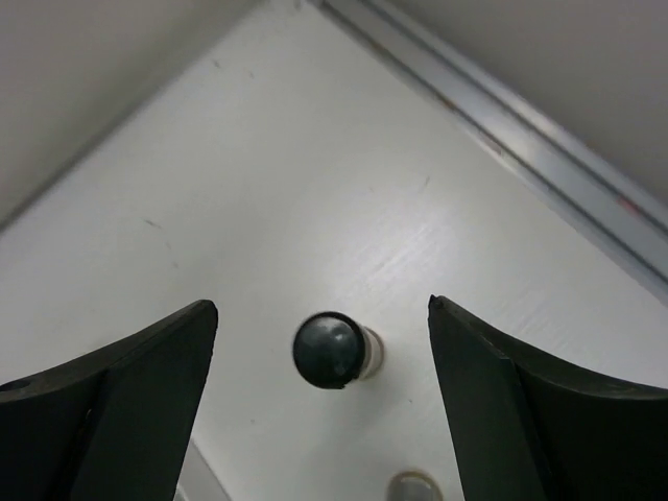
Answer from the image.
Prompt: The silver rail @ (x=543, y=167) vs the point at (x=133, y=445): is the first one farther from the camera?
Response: Yes

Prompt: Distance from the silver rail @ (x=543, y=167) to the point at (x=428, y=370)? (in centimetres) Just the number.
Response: 18.1

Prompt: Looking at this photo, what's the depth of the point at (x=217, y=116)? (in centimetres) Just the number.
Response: 40.1

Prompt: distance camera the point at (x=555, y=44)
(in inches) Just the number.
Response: 12.0

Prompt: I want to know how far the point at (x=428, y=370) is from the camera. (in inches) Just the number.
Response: 11.8

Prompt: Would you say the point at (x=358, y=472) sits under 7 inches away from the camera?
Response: No

